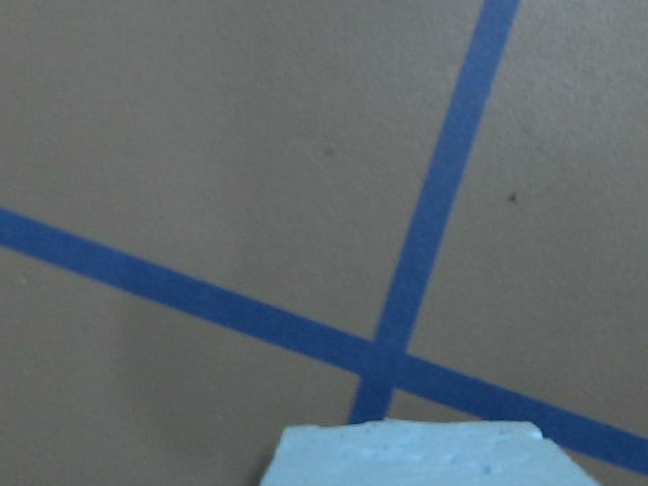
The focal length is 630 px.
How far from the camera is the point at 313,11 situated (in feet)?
0.593

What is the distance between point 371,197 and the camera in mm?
177

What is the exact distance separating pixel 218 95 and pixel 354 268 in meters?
0.062

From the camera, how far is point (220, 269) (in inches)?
6.98

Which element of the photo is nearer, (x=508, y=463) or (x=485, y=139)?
(x=508, y=463)

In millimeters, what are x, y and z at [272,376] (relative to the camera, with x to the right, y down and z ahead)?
(-14, 37, 175)

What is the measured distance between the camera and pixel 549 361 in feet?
0.566

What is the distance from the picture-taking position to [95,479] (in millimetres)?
175

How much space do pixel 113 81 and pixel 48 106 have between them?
19 millimetres

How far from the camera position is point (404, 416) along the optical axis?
173 millimetres

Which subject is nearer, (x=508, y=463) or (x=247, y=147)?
(x=508, y=463)

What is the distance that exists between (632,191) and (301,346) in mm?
103

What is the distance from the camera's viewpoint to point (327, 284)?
0.176 meters

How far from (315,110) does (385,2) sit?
1.48 inches

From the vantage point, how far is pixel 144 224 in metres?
0.179

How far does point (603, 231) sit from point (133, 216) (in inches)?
5.17

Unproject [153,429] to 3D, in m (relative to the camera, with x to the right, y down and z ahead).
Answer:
(-0.046, 0.050, 0.175)

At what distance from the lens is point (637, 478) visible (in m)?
0.169

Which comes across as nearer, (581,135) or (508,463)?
(508,463)

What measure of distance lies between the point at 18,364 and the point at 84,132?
0.216 feet

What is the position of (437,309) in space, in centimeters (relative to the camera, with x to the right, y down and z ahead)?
(3.1, 1.8, 17.4)
